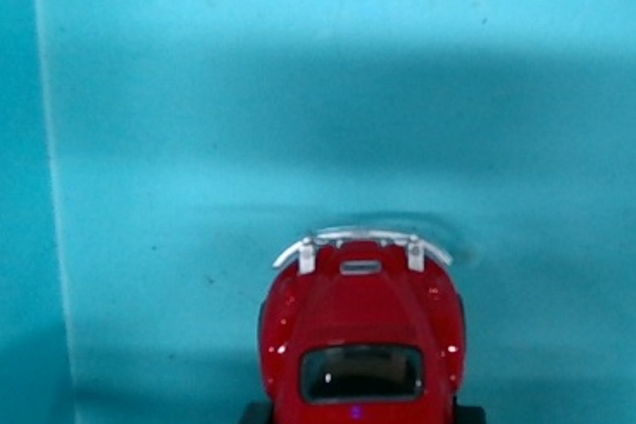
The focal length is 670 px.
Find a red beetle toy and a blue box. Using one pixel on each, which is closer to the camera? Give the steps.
Red beetle toy: at (361, 397), depth: about 12.8 cm
Blue box: at (635, 130), depth: about 17.2 cm
Compare the depths: 12.8 < 17.2
Closer to the camera: red beetle toy
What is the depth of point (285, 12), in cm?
16.0
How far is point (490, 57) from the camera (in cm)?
16.5
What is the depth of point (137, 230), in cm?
17.6
